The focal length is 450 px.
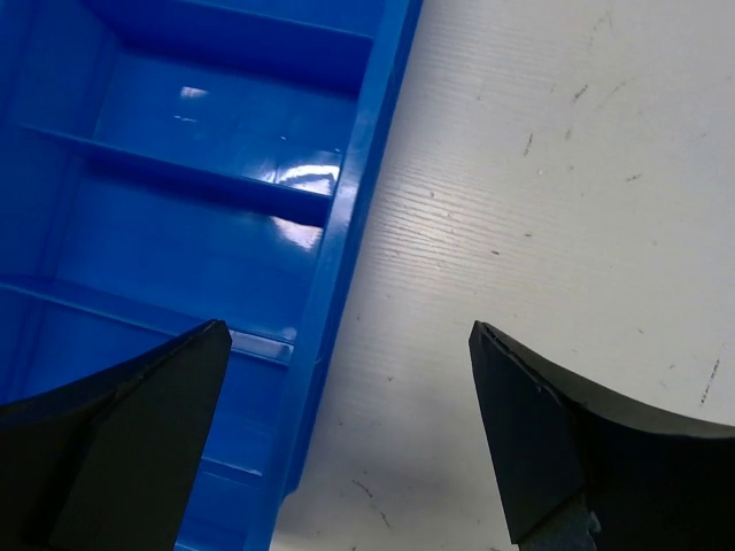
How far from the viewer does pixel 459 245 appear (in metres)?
0.267

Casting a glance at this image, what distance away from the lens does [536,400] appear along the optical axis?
95mm

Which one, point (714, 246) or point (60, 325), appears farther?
point (60, 325)

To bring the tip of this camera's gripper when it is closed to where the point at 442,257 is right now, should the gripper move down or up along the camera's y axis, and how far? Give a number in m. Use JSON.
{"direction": "up", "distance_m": 0.031}

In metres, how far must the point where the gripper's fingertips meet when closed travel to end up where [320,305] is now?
0.042

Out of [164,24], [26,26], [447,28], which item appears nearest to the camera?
[26,26]

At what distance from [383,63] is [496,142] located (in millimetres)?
105

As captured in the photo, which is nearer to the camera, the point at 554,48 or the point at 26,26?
the point at 26,26

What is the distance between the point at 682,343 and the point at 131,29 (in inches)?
14.80

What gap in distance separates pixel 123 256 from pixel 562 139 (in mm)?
278

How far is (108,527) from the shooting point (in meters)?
0.083

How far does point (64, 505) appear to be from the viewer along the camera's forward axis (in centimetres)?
7.1

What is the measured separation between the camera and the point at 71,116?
263 mm

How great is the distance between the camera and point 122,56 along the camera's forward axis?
28.5 cm

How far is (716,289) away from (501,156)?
144 millimetres

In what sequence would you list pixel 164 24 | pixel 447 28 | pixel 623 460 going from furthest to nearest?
pixel 447 28 → pixel 164 24 → pixel 623 460

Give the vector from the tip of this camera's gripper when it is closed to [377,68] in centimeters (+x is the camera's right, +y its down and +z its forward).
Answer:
(1.0, -10.8, 4.2)

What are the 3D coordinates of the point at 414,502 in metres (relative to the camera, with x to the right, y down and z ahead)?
(0.027, 0.129, 0.263)

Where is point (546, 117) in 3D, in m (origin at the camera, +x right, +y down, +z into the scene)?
(0.106, -0.098, 0.267)

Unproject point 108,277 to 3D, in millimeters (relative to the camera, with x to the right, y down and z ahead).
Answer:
(-163, -3, 280)

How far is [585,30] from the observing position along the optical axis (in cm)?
26.8

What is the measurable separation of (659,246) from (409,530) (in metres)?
0.221

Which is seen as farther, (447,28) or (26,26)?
(447,28)

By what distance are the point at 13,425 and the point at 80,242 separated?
256mm

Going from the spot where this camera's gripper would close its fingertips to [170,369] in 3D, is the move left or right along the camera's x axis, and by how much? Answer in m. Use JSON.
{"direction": "left", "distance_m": 0.041}

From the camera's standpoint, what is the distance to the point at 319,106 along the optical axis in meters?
0.275

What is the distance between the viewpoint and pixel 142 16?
0.827ft
